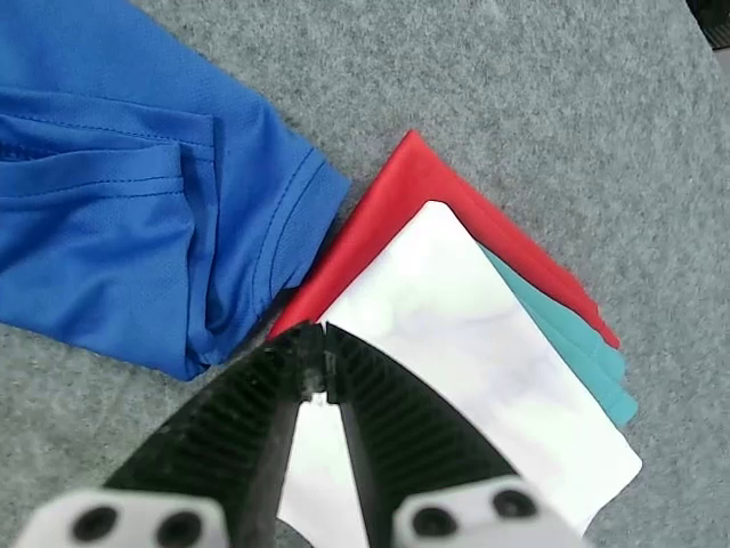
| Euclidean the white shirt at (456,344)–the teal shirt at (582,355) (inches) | 3.1 |
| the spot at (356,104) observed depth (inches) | 9.8 |
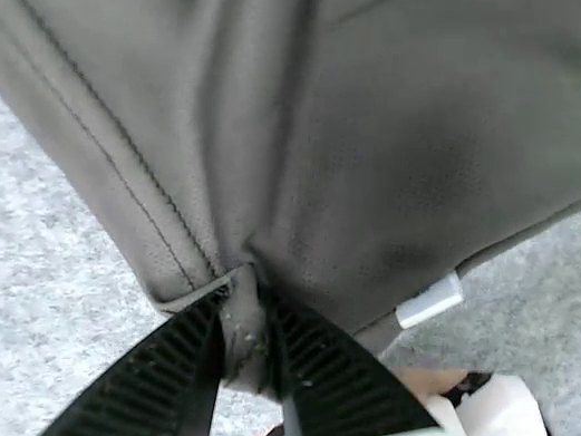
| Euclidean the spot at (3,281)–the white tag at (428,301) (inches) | 4.9 |
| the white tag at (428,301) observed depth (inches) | 5.8 |
